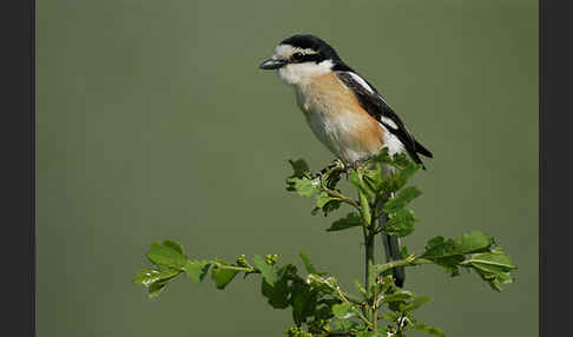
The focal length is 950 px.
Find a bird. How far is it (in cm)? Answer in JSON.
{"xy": [344, 112], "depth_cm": 55.3}
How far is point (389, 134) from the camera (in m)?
0.56
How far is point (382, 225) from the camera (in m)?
0.38
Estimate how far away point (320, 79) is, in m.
0.56
